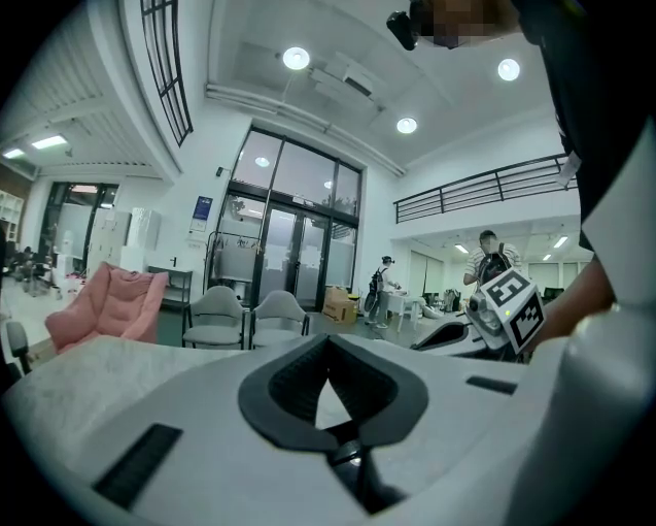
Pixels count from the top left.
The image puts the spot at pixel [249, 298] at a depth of 3.24 metres.
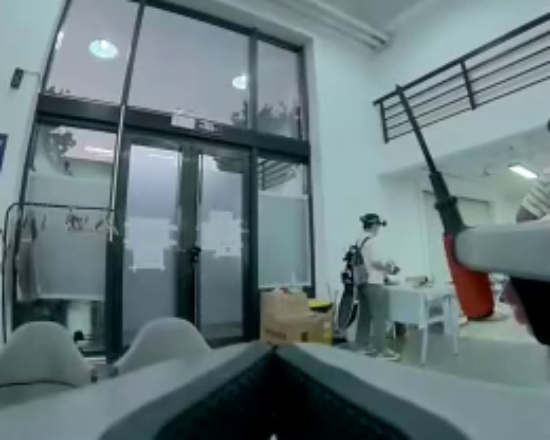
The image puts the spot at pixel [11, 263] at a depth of 2.49 metres.
